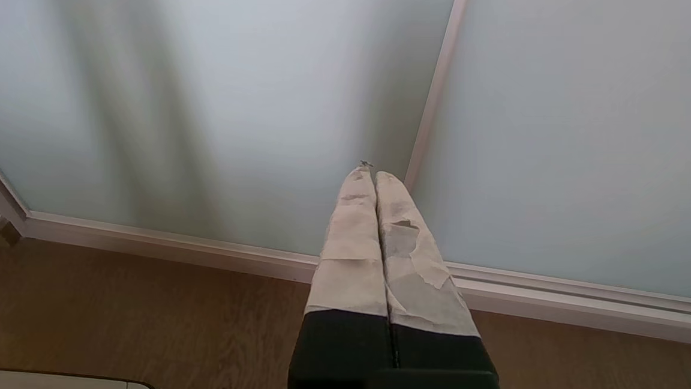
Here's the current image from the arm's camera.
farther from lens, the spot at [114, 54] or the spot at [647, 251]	the spot at [647, 251]
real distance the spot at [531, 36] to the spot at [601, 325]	752 millimetres
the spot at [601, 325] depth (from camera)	891 millimetres
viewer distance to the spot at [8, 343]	720 millimetres
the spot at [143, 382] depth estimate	702 millimetres
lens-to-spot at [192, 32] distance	511 millimetres
